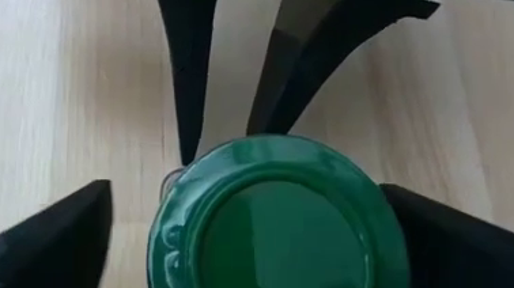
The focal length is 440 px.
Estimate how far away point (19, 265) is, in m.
0.06
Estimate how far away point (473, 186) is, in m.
0.19
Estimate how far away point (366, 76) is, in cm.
20.6
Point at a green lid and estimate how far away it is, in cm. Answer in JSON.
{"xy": [278, 269], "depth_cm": 7.2}
